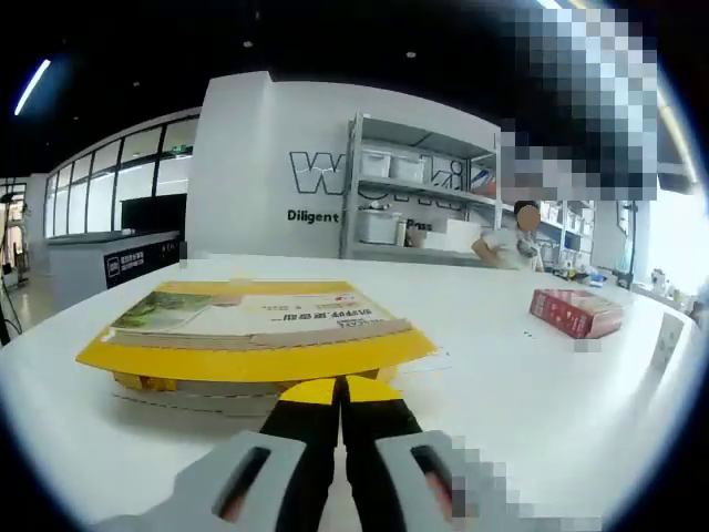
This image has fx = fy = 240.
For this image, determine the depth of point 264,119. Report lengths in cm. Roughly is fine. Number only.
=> 213
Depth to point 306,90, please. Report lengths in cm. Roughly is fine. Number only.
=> 216
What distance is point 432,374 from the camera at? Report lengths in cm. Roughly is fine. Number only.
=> 20
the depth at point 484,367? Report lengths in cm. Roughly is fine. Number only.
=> 21
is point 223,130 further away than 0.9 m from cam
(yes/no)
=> yes
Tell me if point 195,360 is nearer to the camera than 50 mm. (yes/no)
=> no
